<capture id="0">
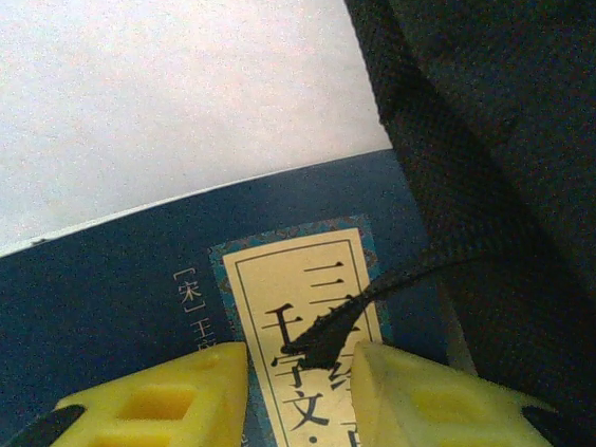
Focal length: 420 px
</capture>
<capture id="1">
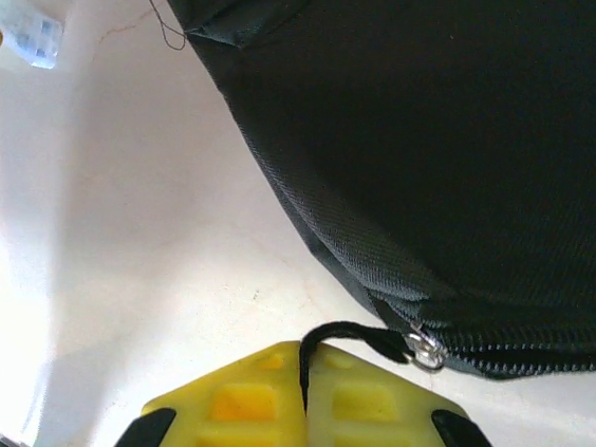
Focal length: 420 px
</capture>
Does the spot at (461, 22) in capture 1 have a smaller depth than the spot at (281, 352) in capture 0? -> no
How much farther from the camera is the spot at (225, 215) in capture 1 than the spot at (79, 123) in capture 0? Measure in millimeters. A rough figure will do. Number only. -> 162
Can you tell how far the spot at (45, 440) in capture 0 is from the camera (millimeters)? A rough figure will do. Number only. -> 57
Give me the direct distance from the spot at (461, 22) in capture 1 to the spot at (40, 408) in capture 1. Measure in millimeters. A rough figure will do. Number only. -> 506
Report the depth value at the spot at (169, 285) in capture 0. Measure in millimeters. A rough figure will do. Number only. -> 86
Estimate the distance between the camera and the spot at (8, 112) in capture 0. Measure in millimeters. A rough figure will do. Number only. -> 117
